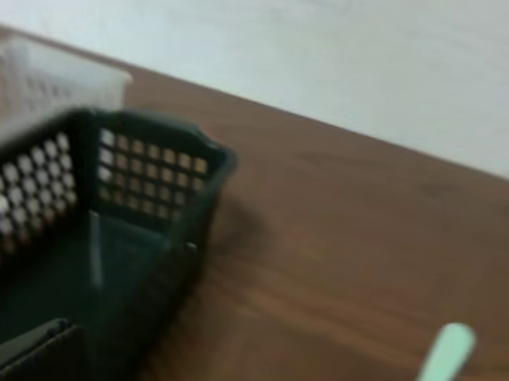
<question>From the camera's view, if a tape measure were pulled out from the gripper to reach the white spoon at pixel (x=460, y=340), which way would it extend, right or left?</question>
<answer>Right.</answer>
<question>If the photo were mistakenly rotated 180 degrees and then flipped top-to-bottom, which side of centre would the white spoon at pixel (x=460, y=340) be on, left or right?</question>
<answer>Left.</answer>
